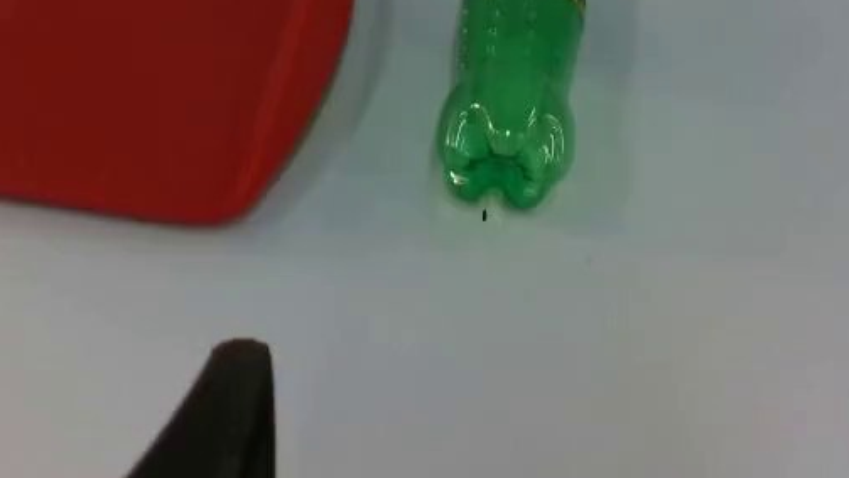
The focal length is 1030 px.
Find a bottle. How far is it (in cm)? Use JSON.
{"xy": [507, 132], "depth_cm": 44.1}
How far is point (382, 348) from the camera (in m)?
0.427
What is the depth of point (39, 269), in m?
0.453
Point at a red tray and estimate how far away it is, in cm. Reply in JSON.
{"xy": [34, 22], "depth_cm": 55.2}
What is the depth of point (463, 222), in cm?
46.9
